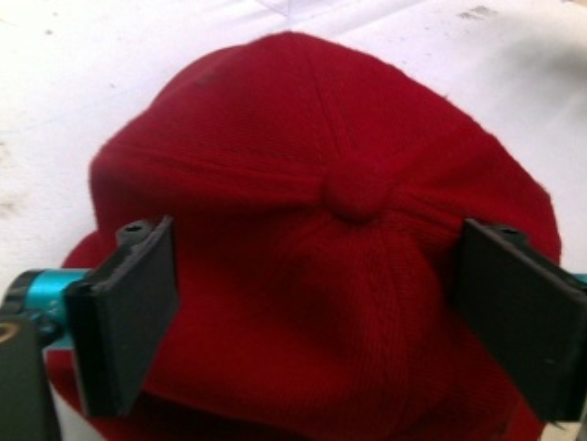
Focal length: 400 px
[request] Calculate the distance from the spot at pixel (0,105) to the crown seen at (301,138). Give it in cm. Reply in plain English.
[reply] Straight-line distance, the spot at pixel (0,105) to the crown seen at (301,138): 24.8 cm.
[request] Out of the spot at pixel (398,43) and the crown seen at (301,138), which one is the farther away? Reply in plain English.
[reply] Of the spot at pixel (398,43) and the crown seen at (301,138), the one farther from the camera is the spot at pixel (398,43).
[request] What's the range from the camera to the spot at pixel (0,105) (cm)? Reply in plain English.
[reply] The distance between the lens and the spot at pixel (0,105) is 25.3 cm.
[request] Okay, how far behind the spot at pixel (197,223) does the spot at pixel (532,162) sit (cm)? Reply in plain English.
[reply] The spot at pixel (532,162) is more remote from the camera than the spot at pixel (197,223) by 17.0 cm.
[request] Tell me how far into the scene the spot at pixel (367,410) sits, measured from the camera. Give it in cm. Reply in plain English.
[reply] The distance between the camera and the spot at pixel (367,410) comes out to 9.1 cm.
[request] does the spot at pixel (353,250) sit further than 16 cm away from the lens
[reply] nope
